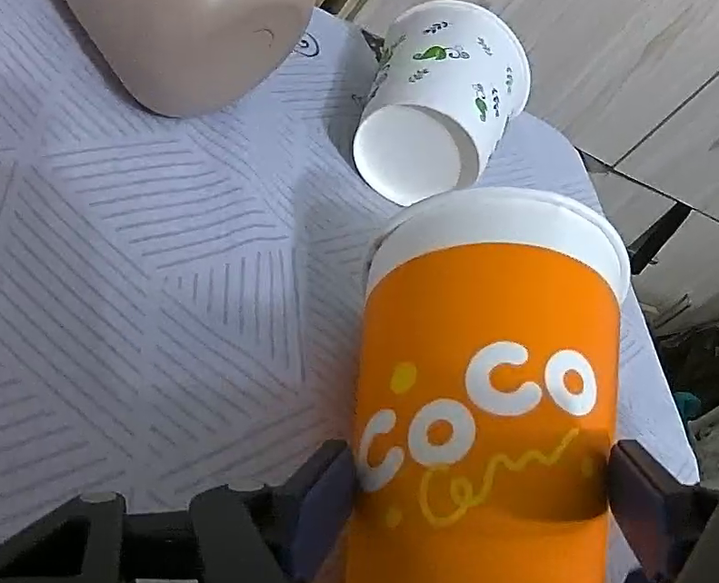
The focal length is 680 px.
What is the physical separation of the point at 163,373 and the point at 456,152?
138 mm

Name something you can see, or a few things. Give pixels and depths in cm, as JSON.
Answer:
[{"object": "white cup", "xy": [441, 100], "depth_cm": 24.4}, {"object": "orange cup", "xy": [486, 409], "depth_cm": 13.5}]

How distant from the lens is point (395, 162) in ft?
0.871

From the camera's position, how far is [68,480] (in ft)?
0.490

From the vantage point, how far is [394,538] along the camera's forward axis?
13.3 cm

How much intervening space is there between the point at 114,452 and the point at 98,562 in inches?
3.36

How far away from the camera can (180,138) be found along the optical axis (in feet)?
0.758

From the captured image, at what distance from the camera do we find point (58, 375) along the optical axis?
16.3cm

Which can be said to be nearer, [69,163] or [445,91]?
[69,163]

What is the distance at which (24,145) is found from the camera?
0.193 m

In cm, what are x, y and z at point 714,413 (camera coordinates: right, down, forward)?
(55.8, 19.7, 95.9)

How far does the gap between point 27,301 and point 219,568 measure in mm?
119

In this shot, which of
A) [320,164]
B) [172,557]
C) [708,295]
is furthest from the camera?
[708,295]

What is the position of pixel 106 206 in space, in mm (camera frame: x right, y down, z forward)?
(-79, -26, 199)

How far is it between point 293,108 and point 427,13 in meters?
0.074

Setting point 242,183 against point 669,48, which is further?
point 669,48

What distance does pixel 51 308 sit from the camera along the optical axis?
0.562ft

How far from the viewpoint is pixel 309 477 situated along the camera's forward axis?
123 millimetres
